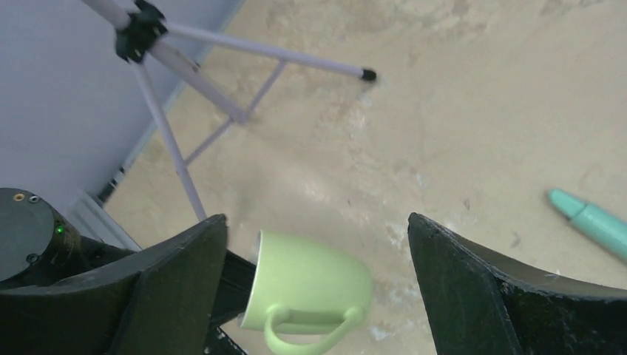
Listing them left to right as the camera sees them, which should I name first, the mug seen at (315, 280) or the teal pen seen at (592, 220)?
the mug
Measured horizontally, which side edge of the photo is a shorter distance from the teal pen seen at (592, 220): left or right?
right
